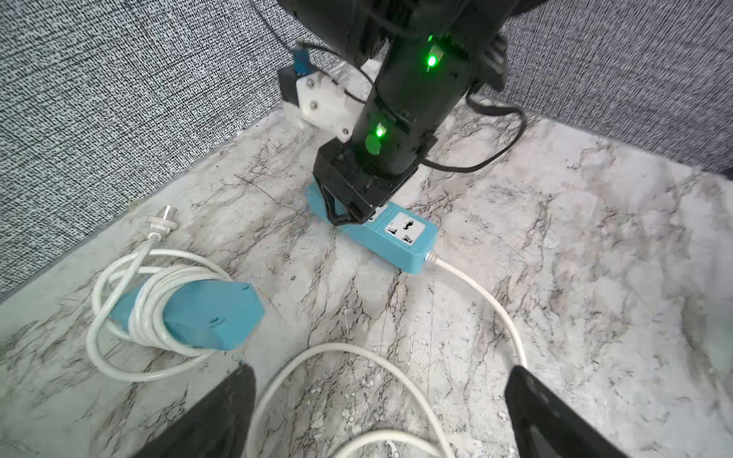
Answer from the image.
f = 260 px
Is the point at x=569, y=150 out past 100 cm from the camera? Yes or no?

no

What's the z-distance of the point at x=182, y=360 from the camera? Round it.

Estimated at 26 cm.

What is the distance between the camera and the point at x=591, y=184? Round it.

The point at x=591, y=184 sits about 35 cm away.

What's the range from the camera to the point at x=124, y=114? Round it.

Estimated at 36 cm.

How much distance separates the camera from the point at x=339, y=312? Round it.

Maybe 28 cm.

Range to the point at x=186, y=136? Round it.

The camera is 42 cm from the point at x=186, y=136.

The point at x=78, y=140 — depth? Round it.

I'd say 34 cm.

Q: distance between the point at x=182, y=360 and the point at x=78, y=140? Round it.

Estimated: 31 cm.

